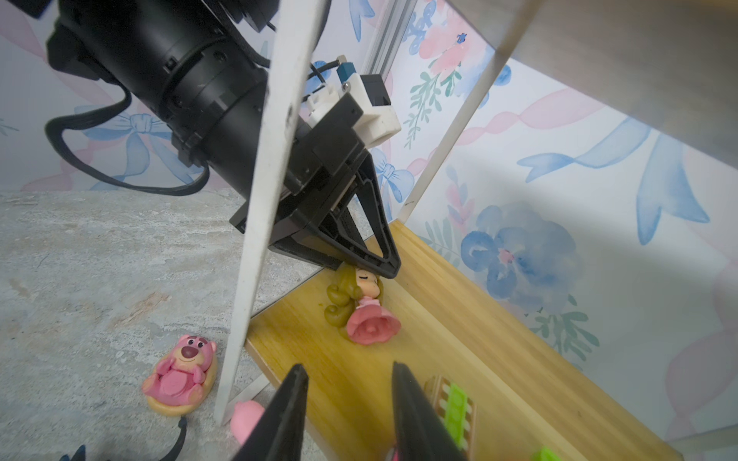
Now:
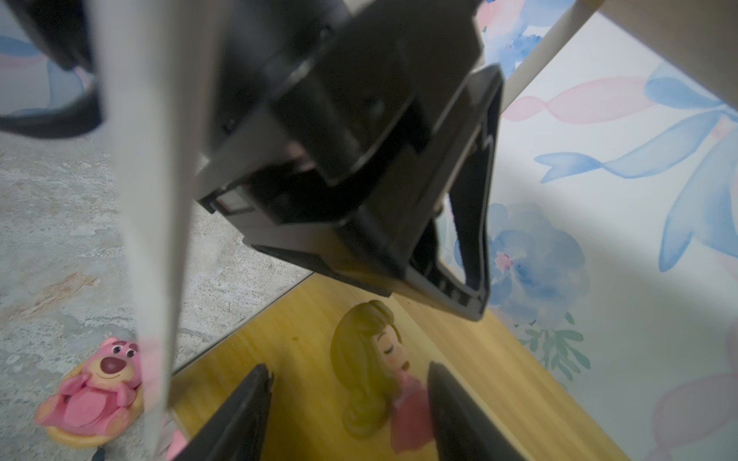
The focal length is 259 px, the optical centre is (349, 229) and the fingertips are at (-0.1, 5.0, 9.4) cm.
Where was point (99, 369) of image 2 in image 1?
[181, 355]
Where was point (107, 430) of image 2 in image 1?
[189, 400]
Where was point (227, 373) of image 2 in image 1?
[278, 322]
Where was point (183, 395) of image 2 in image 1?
[253, 332]
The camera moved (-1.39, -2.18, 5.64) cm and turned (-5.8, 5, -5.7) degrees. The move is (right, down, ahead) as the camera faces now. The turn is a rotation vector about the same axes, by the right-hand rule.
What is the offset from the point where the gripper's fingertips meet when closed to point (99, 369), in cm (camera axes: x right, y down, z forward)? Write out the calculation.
Same point in image 1: (181, 355)
Lens distortion: small
Corrected for the turn = (181, 355) rotated by (5.8, -5, 5.7) degrees = (144, 312)
Disparity in y = 312 - 369 = -57 px
Pixels from centre = 312 - 229 = 83 px
Depth = (focal length * move down - pixels from centre * move ahead) / disparity = (259 * (-2.18) - 83 * 5.64) / (-57) = (-564.62 - 468.12) / (-57) = -1032.74 / (-57) = 18.1 cm
Right of the camera ~ -17.5 cm
Down from the camera ~ 9.2 cm
From the fingertips = (right, down, depth) - fingertips = (-17.5, 9.2, 18.1) - (-0.1, 5.0, 9.4) = (-17.4, 4.2, 8.7) cm
Would closing now pinch that exact spot? no
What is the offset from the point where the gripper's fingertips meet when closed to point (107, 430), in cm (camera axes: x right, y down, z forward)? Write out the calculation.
Same point in image 1: (189, 400)
Lens distortion: small
Corrected for the turn = (189, 400) rotated by (5.8, -5, 5.7) degrees = (151, 356)
Disparity in y = 356 - 430 = -74 px
Pixels from centre = 356 - 229 = 127 px
Depth = (focal length * move down - pixels from centre * move ahead) / disparity = (259 * (-2.18) - 127 * 5.64) / (-74) = (-564.62 - 716.28) / (-74) = -1280.9 / (-74) = 17.3 cm
Right of the camera ~ -16.2 cm
Down from the camera ~ 12.6 cm
From the fingertips = (right, down, depth) - fingertips = (-16.2, 12.6, 17.3) - (-0.1, 5.0, 9.4) = (-16.1, 7.6, 7.9) cm
Would closing now pinch that exact spot? no
